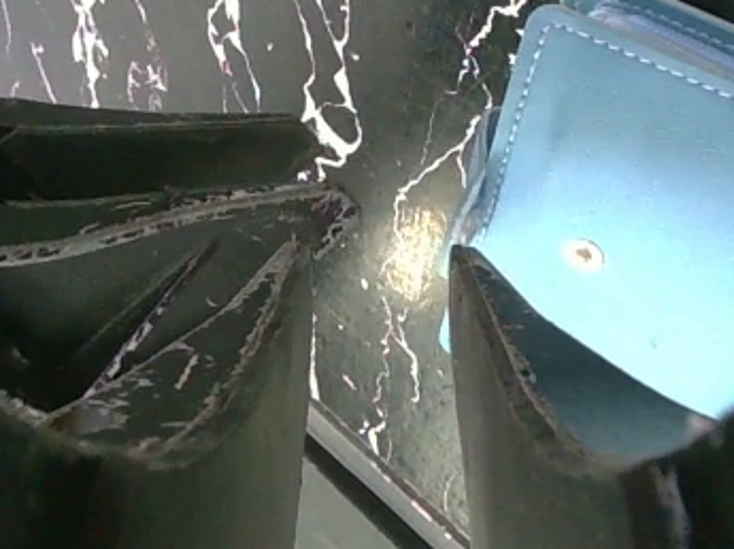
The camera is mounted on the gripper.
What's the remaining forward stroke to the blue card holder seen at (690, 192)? 1.7 centimetres
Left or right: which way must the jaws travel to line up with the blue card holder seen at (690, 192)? Right
